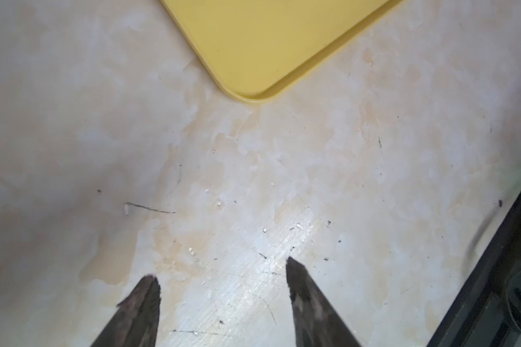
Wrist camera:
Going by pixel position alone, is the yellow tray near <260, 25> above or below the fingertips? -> above
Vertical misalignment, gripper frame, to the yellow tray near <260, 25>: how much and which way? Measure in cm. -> up 6.1 cm
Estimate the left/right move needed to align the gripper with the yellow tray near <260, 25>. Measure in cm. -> right 3.4 cm
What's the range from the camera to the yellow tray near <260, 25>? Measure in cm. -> 22.9 cm
